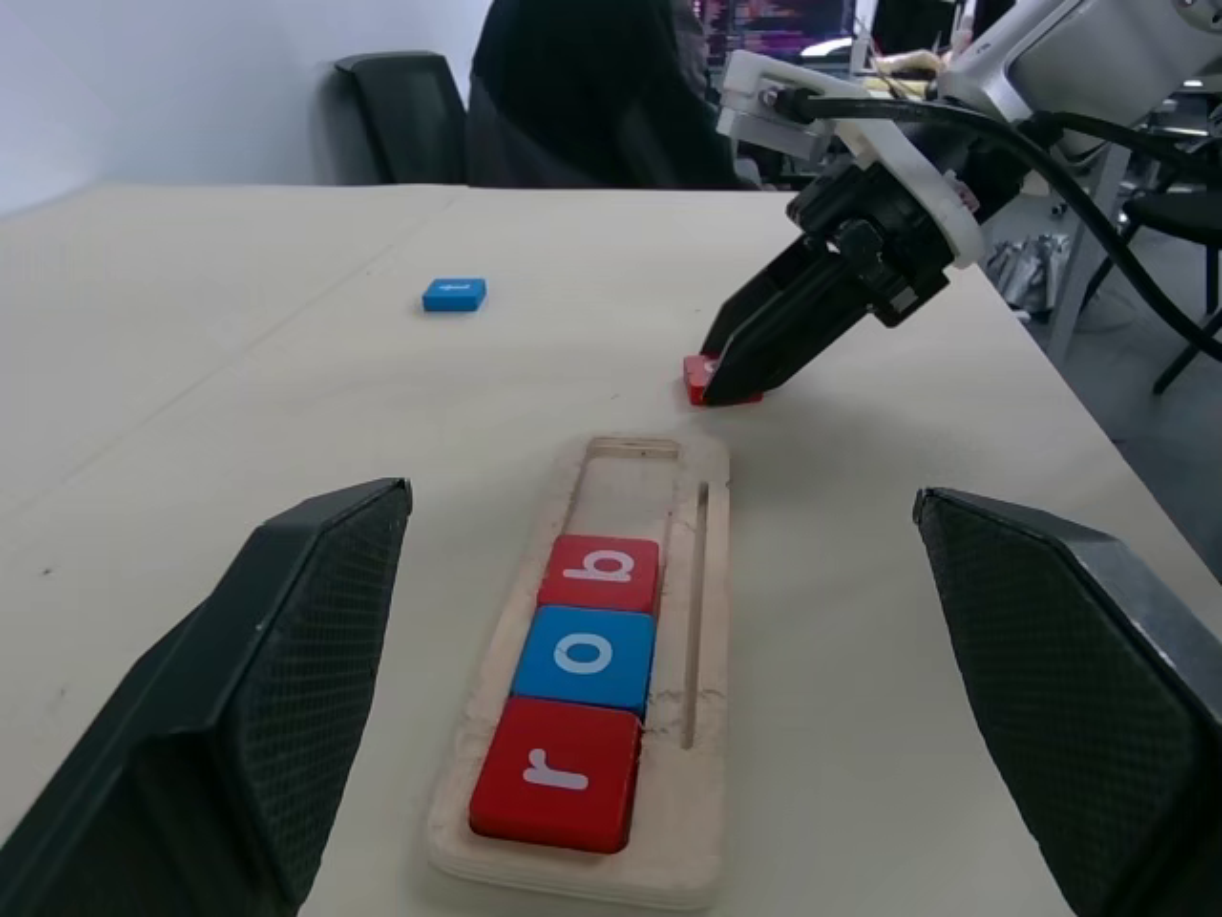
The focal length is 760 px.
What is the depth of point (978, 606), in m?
0.086
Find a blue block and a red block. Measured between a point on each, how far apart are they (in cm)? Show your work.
Blue block: pixel (583, 658), depth: about 17.6 cm
Red block: pixel (558, 778), depth: about 14.8 cm
Gap across the image: about 1.7 cm
Depth gap = 17.6 - 14.8 = 2.8 cm
Distance = sqrt(gap across the image^2 + depth gap^2) = sqrt(1.7^2 + 2.8^2) = 3.3 cm
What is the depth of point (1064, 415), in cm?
29.6
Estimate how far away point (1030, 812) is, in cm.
7.6
